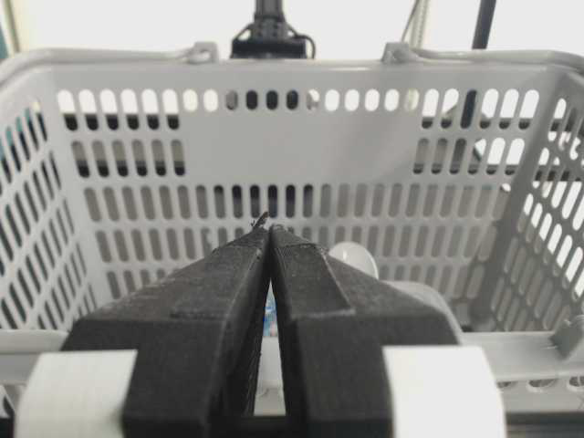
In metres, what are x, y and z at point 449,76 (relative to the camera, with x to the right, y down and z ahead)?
(0.129, -0.107, 0.447)

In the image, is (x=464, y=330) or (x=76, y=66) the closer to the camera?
(x=76, y=66)

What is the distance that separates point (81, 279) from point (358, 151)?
0.267 meters

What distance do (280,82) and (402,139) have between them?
4.68 inches

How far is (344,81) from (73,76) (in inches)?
8.09

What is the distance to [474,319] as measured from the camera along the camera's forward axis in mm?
569

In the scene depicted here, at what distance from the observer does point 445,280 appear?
579 mm

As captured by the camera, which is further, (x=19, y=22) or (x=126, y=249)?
(x=19, y=22)

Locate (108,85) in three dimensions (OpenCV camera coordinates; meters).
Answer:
(-0.133, -0.099, 0.444)

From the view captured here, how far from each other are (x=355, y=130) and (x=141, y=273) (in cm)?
24.5

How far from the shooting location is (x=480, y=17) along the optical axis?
1010mm

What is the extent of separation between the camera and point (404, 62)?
44.5 cm

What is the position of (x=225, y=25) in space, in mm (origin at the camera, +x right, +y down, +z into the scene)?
(-102, -349, 1065)

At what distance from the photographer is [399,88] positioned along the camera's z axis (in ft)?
1.492

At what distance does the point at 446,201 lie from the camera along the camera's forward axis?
544mm

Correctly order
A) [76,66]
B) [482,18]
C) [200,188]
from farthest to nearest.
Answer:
[482,18] > [200,188] > [76,66]

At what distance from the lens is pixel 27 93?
41.1 cm

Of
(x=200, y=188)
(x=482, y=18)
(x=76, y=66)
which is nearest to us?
(x=76, y=66)

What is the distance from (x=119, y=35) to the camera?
107.9 cm

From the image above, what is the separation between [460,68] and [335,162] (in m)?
0.127

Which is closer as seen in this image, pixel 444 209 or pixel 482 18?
pixel 444 209

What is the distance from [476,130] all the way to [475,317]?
0.193 meters

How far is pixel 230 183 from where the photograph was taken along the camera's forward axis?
50.9cm
